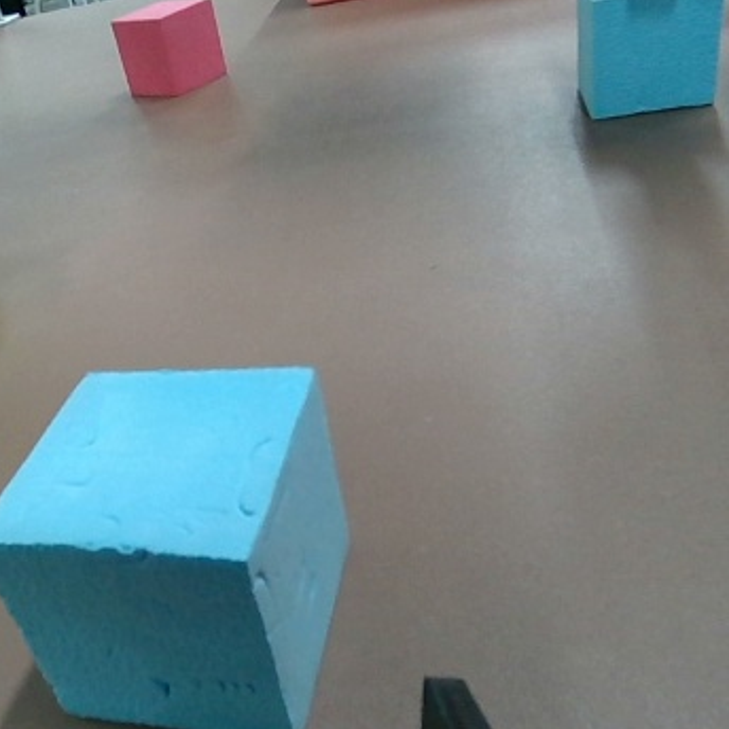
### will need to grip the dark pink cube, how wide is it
Around 8.4 centimeters

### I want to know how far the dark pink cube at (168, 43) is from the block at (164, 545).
Around 58.3 centimeters

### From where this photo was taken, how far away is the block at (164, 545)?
Around 15.3 centimeters

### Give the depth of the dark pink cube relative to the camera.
Around 64.7 centimeters

